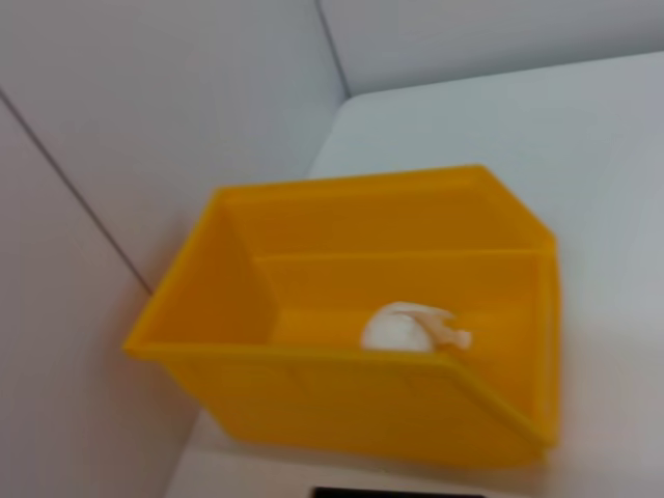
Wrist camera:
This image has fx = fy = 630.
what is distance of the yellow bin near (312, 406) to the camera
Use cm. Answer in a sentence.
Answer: Looking through the camera, the yellow bin near (312, 406) is about 34 cm away.
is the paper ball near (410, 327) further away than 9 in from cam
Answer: yep
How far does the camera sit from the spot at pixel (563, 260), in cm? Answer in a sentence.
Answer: The estimated depth of the spot at pixel (563, 260) from the camera is 44 cm.
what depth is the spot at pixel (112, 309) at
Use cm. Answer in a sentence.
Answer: The spot at pixel (112, 309) lies at roughly 38 cm from the camera.
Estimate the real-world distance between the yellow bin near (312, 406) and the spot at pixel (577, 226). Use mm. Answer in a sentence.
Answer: distance from the yellow bin near (312, 406) to the spot at pixel (577, 226) is roughly 243 mm
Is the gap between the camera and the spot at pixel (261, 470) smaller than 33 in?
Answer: yep
